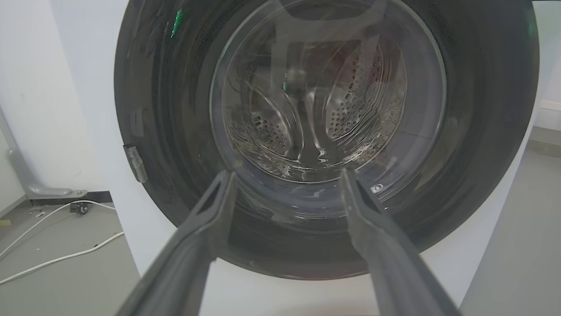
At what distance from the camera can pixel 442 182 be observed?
361 mm

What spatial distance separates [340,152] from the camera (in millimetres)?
419

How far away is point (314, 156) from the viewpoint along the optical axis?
0.42 m

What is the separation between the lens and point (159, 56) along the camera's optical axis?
28.6 cm

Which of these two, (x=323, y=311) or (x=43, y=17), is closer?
(x=323, y=311)

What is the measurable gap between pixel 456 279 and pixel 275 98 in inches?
19.17

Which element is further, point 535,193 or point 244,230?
point 535,193

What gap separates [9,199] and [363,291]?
121.8cm

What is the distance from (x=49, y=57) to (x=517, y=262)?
153.8 centimetres

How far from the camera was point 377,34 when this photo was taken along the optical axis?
0.32 metres

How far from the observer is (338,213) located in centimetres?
40.6

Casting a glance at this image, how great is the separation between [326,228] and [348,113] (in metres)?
0.18

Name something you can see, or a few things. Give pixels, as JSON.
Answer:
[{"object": "washing machine door", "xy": [325, 124]}]

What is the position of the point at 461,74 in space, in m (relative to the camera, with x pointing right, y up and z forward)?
(0.218, 0.101, 0.307)

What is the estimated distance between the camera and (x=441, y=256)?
45.9 centimetres

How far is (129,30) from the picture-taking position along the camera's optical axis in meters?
0.27

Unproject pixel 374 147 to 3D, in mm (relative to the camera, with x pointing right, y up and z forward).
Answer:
(147, 16, 413)

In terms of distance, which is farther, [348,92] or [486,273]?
[486,273]
